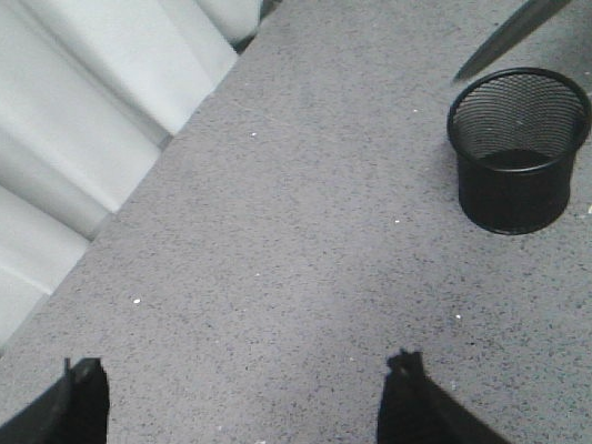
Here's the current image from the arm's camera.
<question>Where in the image can you see the bucket?</question>
<answer>x=519, y=150</answer>
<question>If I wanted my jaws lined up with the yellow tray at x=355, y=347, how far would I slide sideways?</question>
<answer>not found</answer>
